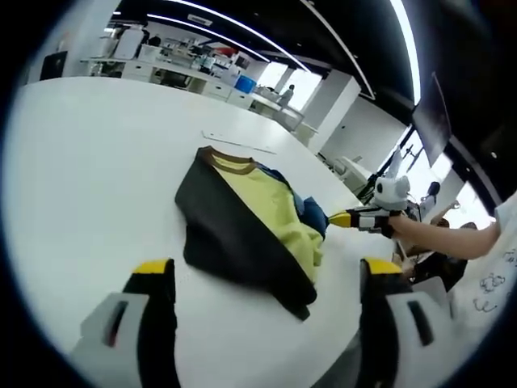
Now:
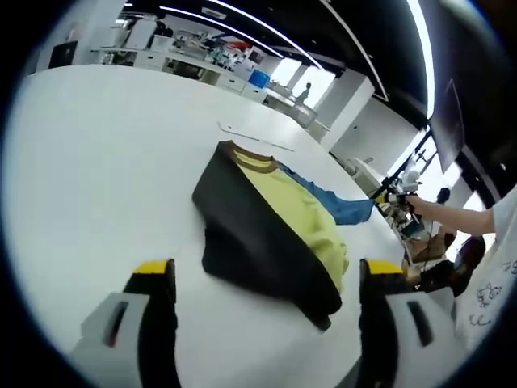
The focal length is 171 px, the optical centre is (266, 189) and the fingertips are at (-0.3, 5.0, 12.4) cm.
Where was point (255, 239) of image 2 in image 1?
[231, 234]
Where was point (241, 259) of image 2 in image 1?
[218, 252]
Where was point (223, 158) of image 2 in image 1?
[202, 163]
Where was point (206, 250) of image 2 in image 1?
[186, 244]
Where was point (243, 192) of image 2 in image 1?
[220, 193]
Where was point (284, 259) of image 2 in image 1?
[257, 251]
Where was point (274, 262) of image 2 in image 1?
[247, 254]
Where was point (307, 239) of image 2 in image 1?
[278, 232]
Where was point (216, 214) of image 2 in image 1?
[196, 213]
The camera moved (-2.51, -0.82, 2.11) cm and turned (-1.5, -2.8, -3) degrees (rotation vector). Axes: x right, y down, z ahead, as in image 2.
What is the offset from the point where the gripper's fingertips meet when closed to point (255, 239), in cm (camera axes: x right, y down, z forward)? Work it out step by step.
Same point in image 1: (231, 234)
Lens distortion: too large to triangulate
Depth by eye ≈ 18.3 cm
Right of the camera ≈ -1.2 cm
Down from the camera ≈ 5.6 cm
Offset = (right, down, depth) − fingertips = (-1.2, 5.6, 18.3) − (-0.3, 5.0, 12.4) = (-0.9, 0.6, 5.9) cm
Between the fingers? no
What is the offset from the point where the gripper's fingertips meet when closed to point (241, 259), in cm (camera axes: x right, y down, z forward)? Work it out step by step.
Same point in image 1: (218, 252)
Lens distortion: too large to triangulate
Depth by eye ≈ 16.3 cm
Right of the camera ≈ -2.6 cm
Down from the camera ≈ 7.2 cm
Offset = (right, down, depth) − fingertips = (-2.6, 7.2, 16.3) − (-0.3, 5.0, 12.4) = (-2.3, 2.2, 3.9) cm
Between the fingers? no
